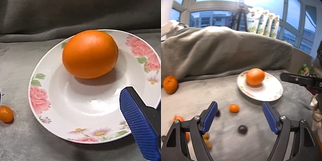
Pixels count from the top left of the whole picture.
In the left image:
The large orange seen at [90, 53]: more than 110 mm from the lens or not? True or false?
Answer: true
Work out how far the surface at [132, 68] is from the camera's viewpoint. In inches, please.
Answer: 9.7 in
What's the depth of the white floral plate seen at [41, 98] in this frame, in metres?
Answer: 0.238 m
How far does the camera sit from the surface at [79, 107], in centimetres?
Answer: 23.8 cm
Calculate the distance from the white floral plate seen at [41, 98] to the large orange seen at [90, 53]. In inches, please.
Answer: 3.4 in
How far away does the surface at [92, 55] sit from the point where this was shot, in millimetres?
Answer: 222 mm
